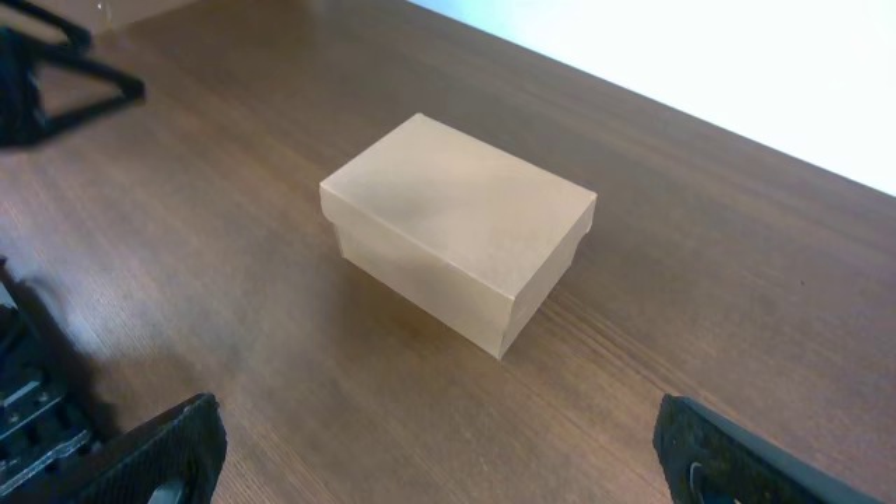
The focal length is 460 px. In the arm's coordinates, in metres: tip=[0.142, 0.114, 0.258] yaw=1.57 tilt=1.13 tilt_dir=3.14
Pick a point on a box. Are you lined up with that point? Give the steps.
Box: at (462, 224)
Spot straight below the gripper: below the picture
Error right in the picture ≈ 0.014 m
Error up in the picture ≈ 0.214 m
Picture right, in the arm's axes = (cos(yaw), sin(yaw)) = (cos(1.57), sin(1.57)) = (0.001, 1.000)
Picture up, in the arm's axes = (-sin(yaw), cos(yaw)) = (-1.000, 0.001)
Move = error right × picture right + error up × picture up = 0.014 × (0.001, 1.000) + 0.214 × (-1.000, 0.001) = (-0.214, 0.014) m
Target = tip + move = (0.142, 0.114) + (-0.214, 0.014) = (-0.072, 0.128) m
Distance to move = √((-0.214)² + 0.014²) = 0.214 m
Lined up (within 0.02 m)? 0.214 ≥ 0.02, so no
